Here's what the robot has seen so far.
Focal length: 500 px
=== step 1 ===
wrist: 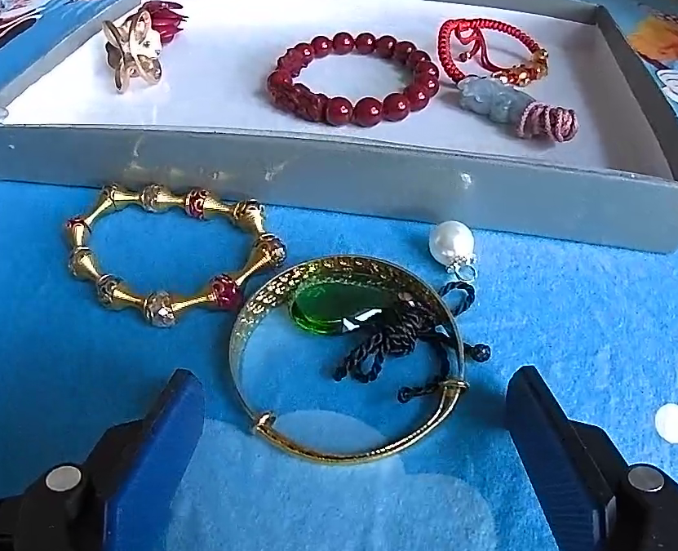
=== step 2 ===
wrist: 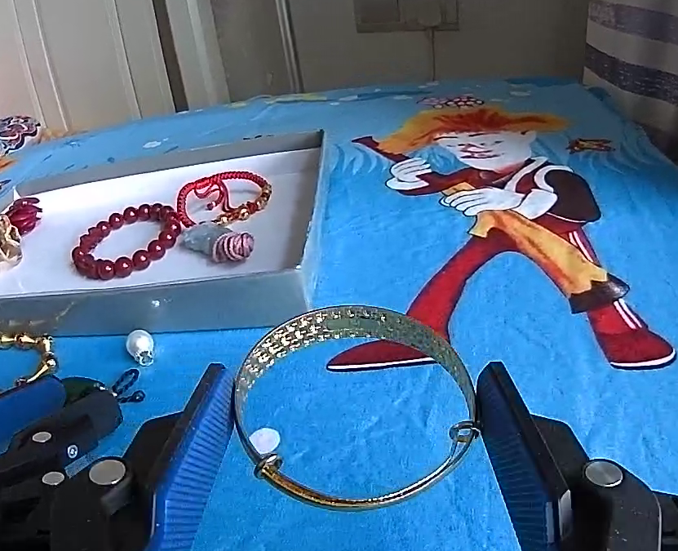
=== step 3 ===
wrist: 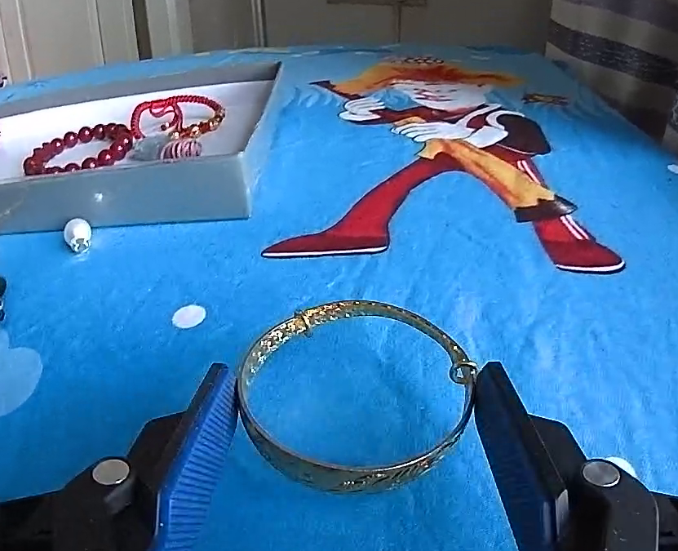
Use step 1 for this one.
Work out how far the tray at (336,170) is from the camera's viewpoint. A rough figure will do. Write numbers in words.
fifteen centimetres

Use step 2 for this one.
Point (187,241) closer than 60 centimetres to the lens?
yes

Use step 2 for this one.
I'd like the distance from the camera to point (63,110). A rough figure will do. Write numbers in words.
one hundred centimetres

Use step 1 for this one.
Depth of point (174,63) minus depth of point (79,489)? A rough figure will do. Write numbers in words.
eighteen centimetres

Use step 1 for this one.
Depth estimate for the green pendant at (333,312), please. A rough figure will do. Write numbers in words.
fourteen centimetres

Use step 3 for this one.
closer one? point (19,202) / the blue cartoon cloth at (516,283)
the blue cartoon cloth at (516,283)

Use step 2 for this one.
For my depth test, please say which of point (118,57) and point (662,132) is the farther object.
point (118,57)

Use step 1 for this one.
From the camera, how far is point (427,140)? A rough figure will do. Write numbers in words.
nineteen centimetres

